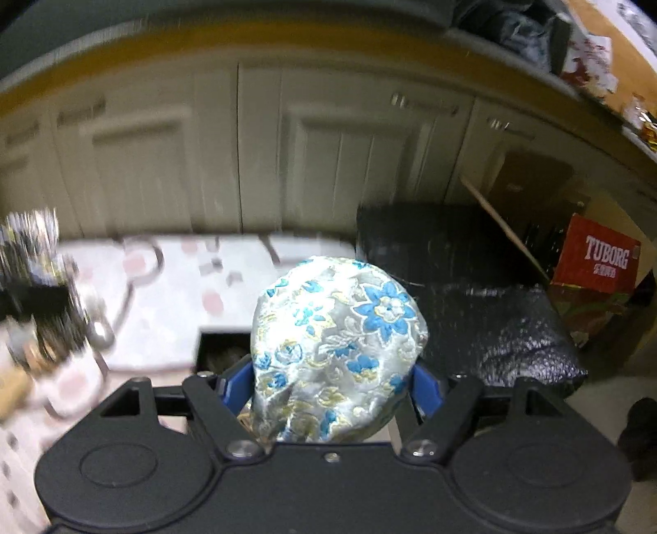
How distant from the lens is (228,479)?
0.045 m

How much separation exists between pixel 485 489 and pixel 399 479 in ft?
0.053

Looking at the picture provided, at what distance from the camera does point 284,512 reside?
0.039 meters

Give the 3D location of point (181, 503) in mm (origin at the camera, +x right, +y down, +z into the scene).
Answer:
(-26, 36, 36)

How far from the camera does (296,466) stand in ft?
0.167

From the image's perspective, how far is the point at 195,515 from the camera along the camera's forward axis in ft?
0.116

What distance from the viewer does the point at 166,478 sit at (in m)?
0.041

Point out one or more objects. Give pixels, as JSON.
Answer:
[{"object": "flowery pouch", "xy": [337, 341]}]

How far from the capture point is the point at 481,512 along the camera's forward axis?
0.117 ft

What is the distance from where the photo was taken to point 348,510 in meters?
0.040

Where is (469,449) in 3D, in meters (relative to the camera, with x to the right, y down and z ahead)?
(0.028, 0.034, 0.052)

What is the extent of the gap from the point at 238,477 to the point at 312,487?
0.55 inches

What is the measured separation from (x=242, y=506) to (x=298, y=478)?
0.48 inches

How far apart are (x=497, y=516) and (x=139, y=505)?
0.059 metres

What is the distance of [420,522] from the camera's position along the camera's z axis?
36 millimetres
